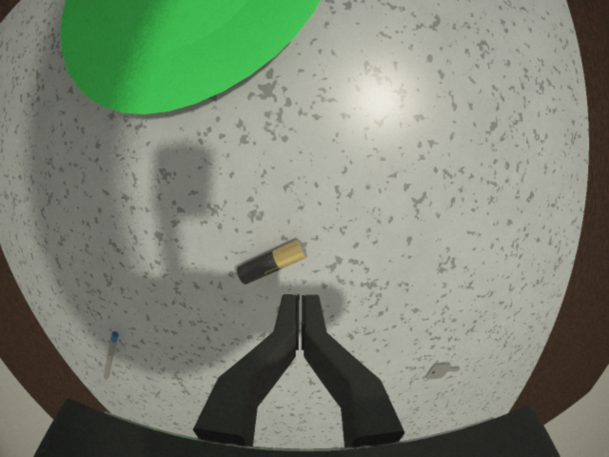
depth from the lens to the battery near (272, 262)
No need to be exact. Its depth is about 181 millimetres.
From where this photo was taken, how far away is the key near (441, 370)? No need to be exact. It's about 246 millimetres away.
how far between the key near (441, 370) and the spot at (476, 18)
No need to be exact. 338 millimetres
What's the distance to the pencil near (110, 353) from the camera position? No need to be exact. 230 millimetres, roughly.
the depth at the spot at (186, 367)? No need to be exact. It's about 242 millimetres away.
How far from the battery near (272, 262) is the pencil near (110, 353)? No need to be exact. About 239 millimetres apart.
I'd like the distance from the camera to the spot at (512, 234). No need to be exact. The spot at (512, 234) sits about 192 millimetres away.
